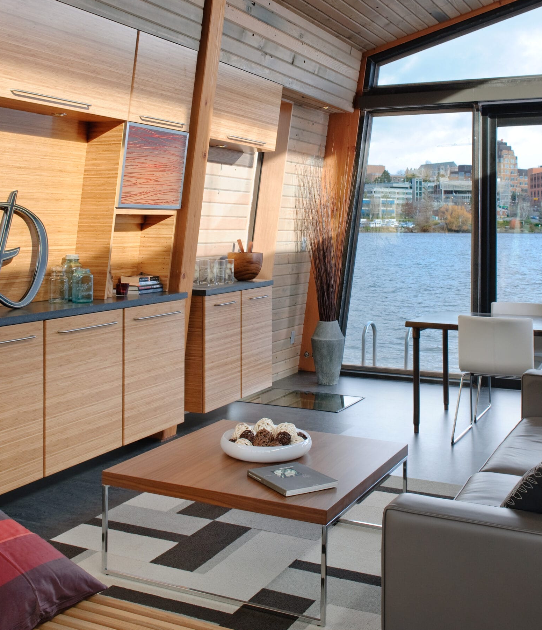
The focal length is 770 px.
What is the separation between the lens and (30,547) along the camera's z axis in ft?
7.05

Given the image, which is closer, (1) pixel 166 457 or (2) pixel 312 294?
(1) pixel 166 457

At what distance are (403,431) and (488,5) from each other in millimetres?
3554

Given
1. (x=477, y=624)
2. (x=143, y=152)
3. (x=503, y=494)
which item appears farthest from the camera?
(x=143, y=152)

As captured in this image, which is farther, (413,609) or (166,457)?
(166,457)

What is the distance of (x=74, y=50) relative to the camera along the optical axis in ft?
11.9

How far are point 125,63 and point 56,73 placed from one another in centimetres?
50

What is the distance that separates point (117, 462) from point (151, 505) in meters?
0.90

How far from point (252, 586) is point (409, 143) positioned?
4.81 m

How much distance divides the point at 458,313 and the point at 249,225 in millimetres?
1833

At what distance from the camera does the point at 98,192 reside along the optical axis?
167 inches

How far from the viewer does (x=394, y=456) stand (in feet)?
9.87

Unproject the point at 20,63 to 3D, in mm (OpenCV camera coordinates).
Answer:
(-1107, -1110, 3372)

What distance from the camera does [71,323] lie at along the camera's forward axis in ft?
12.3

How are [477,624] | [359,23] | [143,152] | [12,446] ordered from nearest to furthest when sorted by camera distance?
[477,624], [12,446], [143,152], [359,23]

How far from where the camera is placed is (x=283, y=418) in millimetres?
5242

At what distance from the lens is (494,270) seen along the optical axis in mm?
6415

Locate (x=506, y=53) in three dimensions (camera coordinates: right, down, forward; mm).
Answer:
(1913, -2124, 6131)

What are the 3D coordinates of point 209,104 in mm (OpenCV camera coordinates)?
(-371, -1260, 4562)

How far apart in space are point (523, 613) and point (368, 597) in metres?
1.05

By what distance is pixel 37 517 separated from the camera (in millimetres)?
3444

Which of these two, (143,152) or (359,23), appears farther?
(359,23)

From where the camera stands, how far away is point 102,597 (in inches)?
82.6
